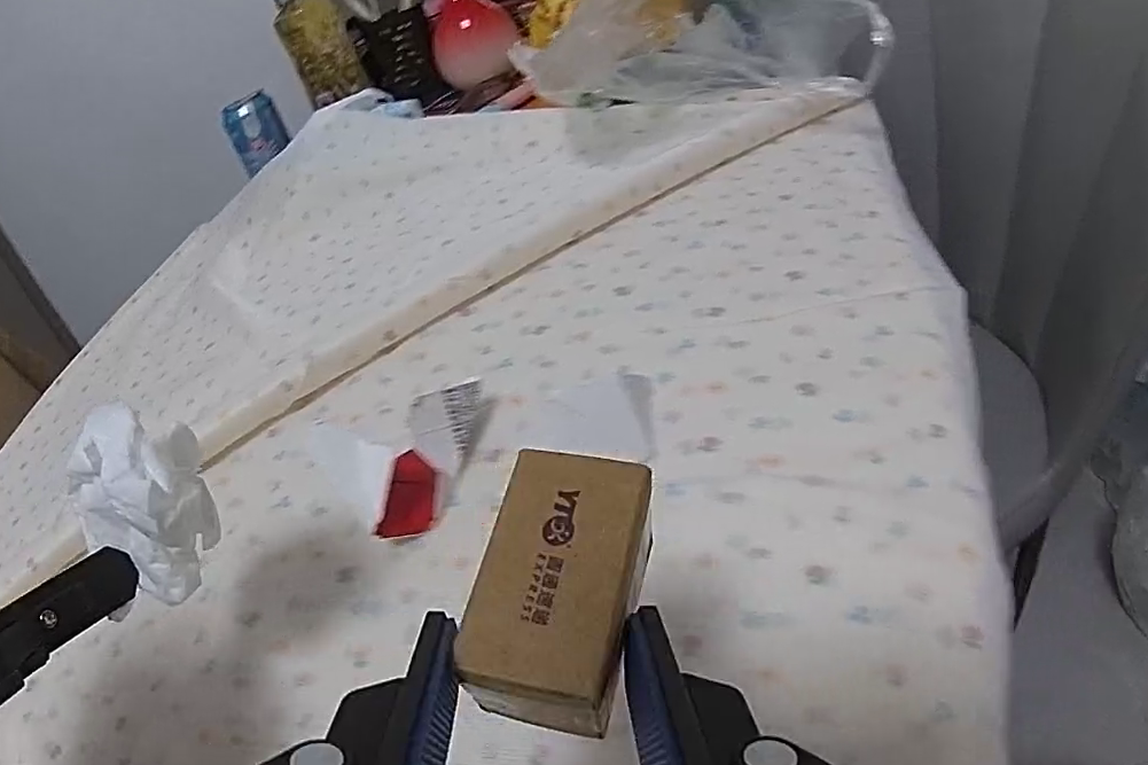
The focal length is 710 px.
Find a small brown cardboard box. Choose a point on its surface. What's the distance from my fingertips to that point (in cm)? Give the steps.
Where the fingertips would meet: at (543, 641), depth ≈ 12.9 cm
Small brown cardboard box: at (559, 574), depth ≈ 12.0 cm
Ahead = object depth - fingertip depth = 12.0 - 12.9 = -0.9 cm
Right of the fingertips ≈ 0.3 cm
Down from the fingertips ≈ -1.5 cm
Distance = √(ahead² + right² + down²) = √((-0.9)² + 0.3² + (-1.5)²) = 1.8 cm
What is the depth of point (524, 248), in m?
0.400
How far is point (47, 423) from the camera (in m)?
0.495
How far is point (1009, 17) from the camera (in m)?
0.485
